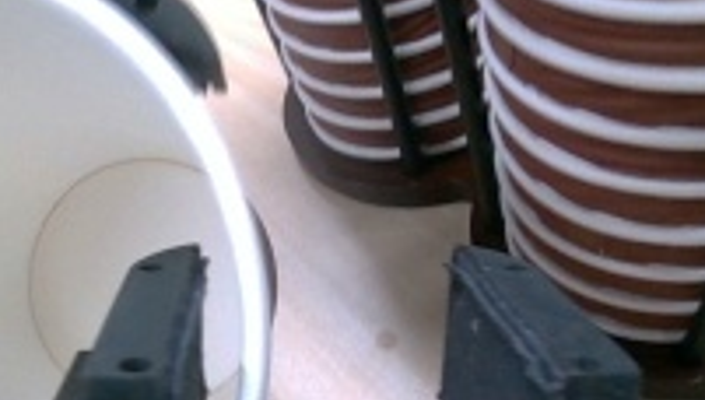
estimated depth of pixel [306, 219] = 278 millimetres
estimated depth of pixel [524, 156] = 182 millimetres
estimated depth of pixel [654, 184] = 158 millimetres
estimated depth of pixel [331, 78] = 247 millimetres
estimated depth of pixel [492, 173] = 220 millimetres
